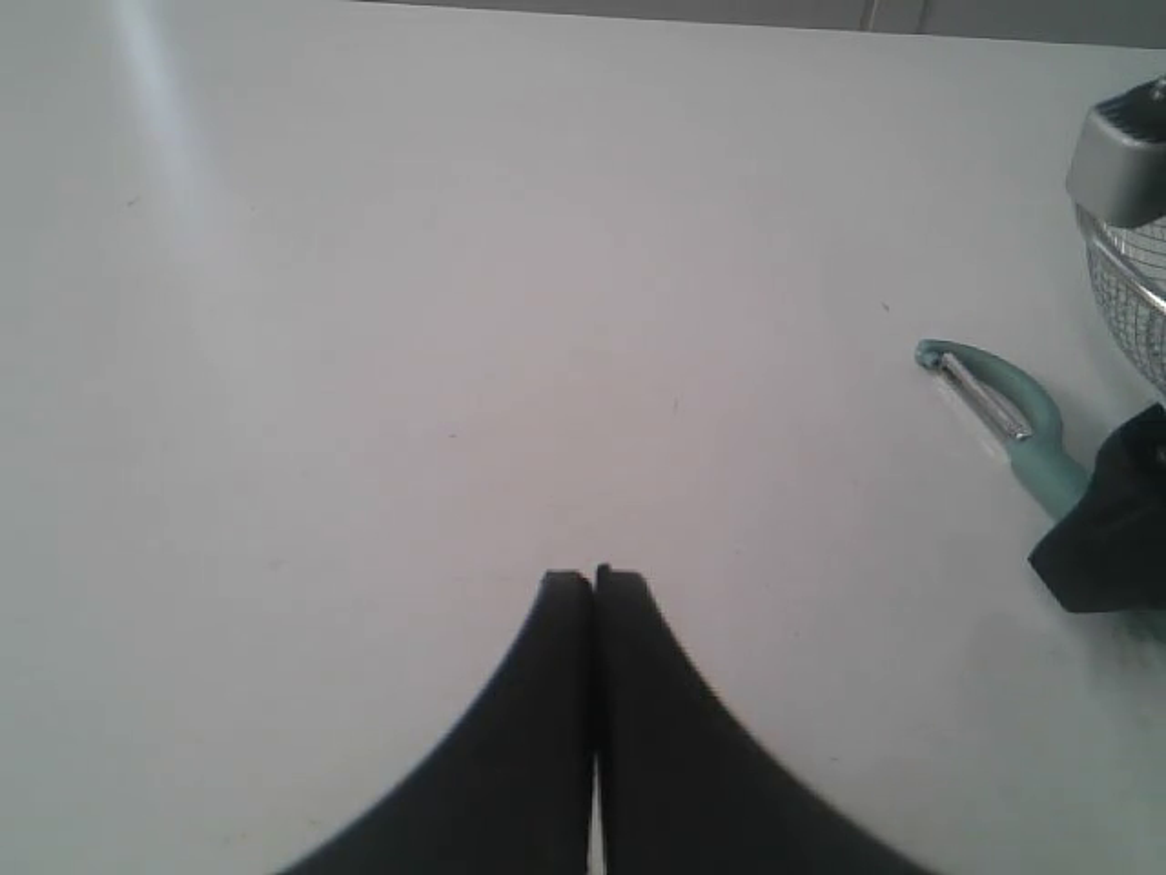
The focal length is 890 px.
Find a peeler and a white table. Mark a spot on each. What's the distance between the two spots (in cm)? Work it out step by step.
Peeler: at (1052, 476), depth ≈ 31.5 cm
White table: at (367, 274), depth ≈ 40.6 cm
Offset across the image ≈ 27.3 cm
Depth offset = 40.6 - 31.5 = 9.1 cm
Straight-line distance = sqrt(offset across the image^2 + depth offset^2) = sqrt(27.3^2 + 9.1^2) = 28.8 cm
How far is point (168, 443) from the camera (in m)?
0.319
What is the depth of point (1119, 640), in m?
0.278
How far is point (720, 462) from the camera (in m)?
0.325
